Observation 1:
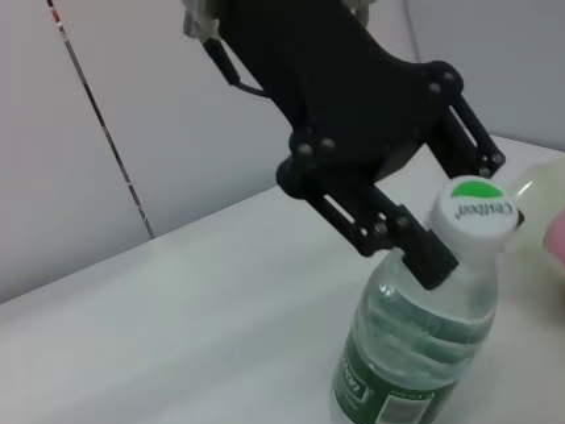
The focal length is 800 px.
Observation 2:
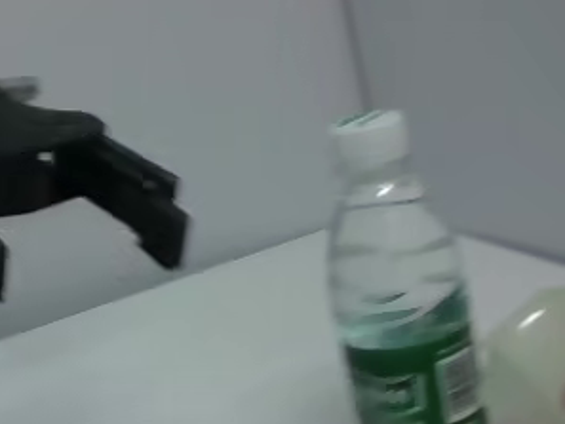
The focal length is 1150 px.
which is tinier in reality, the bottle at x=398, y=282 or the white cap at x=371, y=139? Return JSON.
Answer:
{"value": "white cap"}
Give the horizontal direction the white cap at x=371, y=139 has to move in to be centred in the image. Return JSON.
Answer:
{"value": "left"}
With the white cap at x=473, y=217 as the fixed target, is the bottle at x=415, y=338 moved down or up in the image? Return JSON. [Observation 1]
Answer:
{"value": "up"}
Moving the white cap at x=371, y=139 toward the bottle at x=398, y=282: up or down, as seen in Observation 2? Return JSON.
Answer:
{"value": "down"}
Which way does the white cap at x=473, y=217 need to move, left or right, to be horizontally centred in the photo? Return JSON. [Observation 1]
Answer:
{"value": "left"}
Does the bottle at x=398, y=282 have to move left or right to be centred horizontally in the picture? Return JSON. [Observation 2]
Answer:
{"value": "left"}
